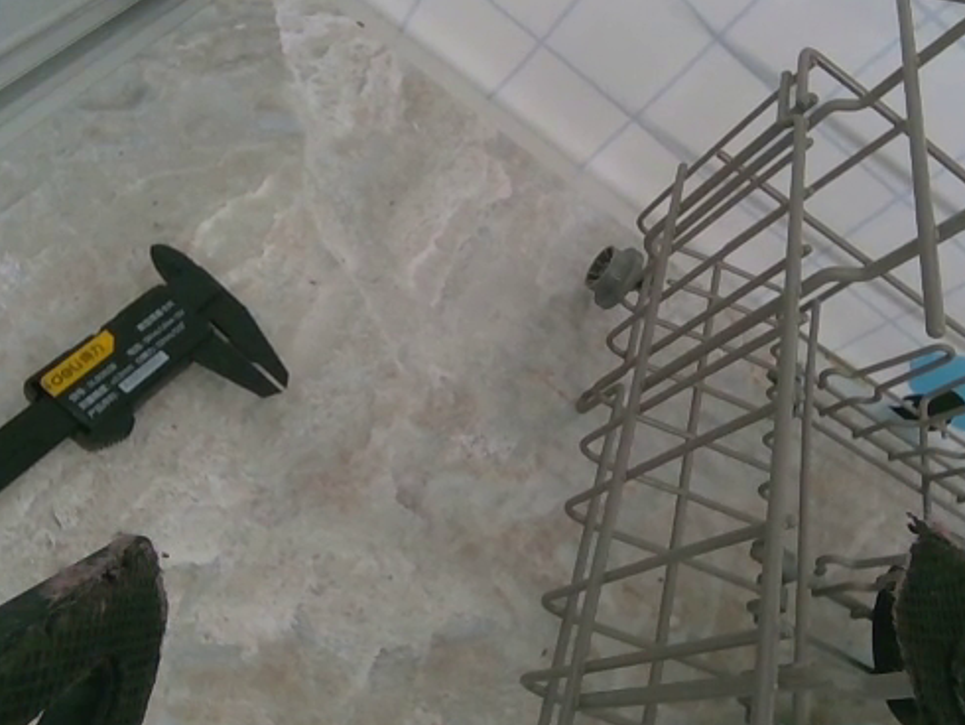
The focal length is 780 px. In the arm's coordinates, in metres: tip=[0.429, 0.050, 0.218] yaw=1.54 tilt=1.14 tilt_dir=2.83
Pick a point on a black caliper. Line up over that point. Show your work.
Black caliper: at (115, 375)
Where the gripper would land: (200, 719)
Gap right in the image ≈ -0.054 m
Gap up in the image ≈ 0.103 m
Image right, in the arm's axes = (cos(yaw), sin(yaw)) = (cos(1.54), sin(1.54)) = (0.031, 1.000)
Image up, in the arm's axes = (-sin(yaw), cos(yaw)) = (-1.000, 0.031)
Move = gap right · image right + gap up · image up = -0.054 · (0.031, 1.000) + 0.103 · (-1.000, 0.031) = (-0.105, -0.051) m
Target = tip + move = (0.429, 0.050) + (-0.105, -0.051) = (0.324, -0.001) m
Distance to move = √((-0.105)² + (-0.051)²) = 0.117 m
Lined up before the move (within 0.02 m)? 0.117 ≥ 0.02, so no
